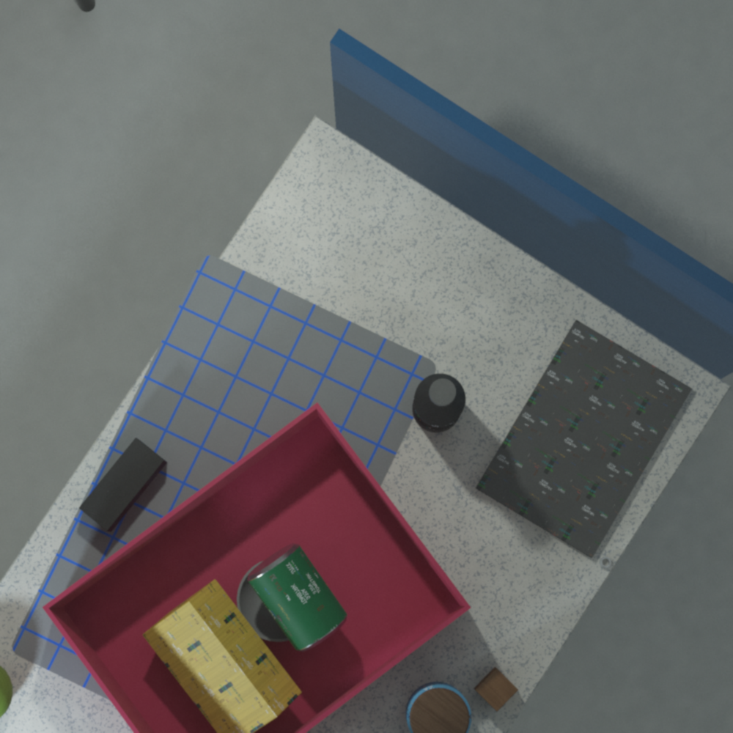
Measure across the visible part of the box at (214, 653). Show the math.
Physical size ≈ 17.2 cm
Edge pixels: (178, 606), (267, 723)
Apparent size = sqrt((267 - 178)^2 + (723 - 606)^2) = 147 px
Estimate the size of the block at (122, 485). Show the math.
Physical size ≈ 10.8 cm
Edge pixels: (94, 520), (151, 450)
Apparent size = sqrt((151 - 94)^2 + (520 - 450)^2) = 90 px
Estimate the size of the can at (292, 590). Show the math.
Physical size ≈ 11.7 cm
Edge pixels: (269, 556), (325, 638)
Apparent size = sqrt((325 - 269)^2 + (638 - 556)^2) = 99 px
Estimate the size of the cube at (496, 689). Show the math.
Physical size ≈ 3.8 cm
Edge pixels: (484, 677), (507, 700)
Apparent size = sqrt((507 - 484)^2 + (700 - 677)^2) = 33 px
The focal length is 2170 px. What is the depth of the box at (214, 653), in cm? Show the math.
Depth = focal length * physical size / apparent size = 2170 * 17.2 / 147 = 253.9 cm
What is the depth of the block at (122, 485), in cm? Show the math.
Depth = focal length * physical size / apparent size = 2170 * 10.8 / 90 = 260.4 cm
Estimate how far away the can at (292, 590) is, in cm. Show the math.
Depth = focal length * physical size / apparent size = 2170 * 11.7 / 99 = 256.5 cm
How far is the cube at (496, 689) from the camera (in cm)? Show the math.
Depth = focal length * physical size / apparent size = 2170 * 3.8 / 33 = 249.9 cm
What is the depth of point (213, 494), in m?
2.655
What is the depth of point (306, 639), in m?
2.545
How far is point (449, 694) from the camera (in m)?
2.528
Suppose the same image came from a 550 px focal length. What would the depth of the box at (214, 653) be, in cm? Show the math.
Depth = focal length * physical size / apparent size = 550 * 17.2 / 147 = 64.4 cm
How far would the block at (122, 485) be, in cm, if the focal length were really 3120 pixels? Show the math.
Depth = focal length * physical size / apparent size = 3120 * 10.8 / 90 = 374.4 cm
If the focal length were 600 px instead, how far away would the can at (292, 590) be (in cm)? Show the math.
Depth = focal length * physical size / apparent size = 600 * 11.7 / 99 = 70.9 cm
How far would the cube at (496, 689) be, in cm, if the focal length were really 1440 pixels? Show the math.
Depth = focal length * physical size / apparent size = 1440 * 3.8 / 33 = 165.8 cm
